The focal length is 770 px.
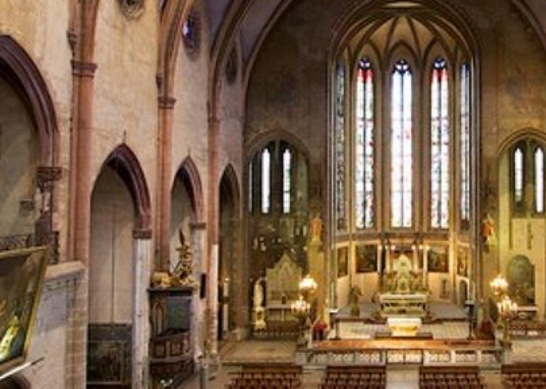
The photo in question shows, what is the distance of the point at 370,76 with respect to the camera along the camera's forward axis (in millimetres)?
47028

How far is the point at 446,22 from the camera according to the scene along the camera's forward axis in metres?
41.0

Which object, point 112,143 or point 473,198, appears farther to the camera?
point 473,198

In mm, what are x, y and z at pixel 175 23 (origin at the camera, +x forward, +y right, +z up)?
(25180, -3159, 5599)

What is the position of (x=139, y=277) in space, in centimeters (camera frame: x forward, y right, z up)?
(2391, -406, -255)

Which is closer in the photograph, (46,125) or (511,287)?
(46,125)

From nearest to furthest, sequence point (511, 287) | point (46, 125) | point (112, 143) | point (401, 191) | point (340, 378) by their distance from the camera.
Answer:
point (46, 125) < point (112, 143) < point (340, 378) < point (511, 287) < point (401, 191)

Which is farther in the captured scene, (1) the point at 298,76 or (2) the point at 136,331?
(1) the point at 298,76

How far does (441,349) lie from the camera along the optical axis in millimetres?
31546

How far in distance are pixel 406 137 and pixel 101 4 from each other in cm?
2956

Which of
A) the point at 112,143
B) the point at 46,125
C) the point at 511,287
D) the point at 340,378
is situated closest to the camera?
the point at 46,125

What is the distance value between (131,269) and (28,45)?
9.33 metres

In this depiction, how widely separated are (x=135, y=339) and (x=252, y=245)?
1735cm

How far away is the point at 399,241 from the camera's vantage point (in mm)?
46468

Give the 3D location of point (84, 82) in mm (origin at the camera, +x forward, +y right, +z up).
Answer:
(18926, -4573, 2727)

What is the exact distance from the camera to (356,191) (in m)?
46.4

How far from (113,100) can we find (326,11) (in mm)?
20322

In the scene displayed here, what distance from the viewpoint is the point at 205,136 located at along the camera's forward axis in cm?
3211

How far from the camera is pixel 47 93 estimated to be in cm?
1756

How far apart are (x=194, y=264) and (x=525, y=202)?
61.4ft

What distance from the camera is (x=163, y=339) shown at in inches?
1000

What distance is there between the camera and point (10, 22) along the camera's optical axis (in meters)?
15.7

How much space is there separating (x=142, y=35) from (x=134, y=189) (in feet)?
15.5
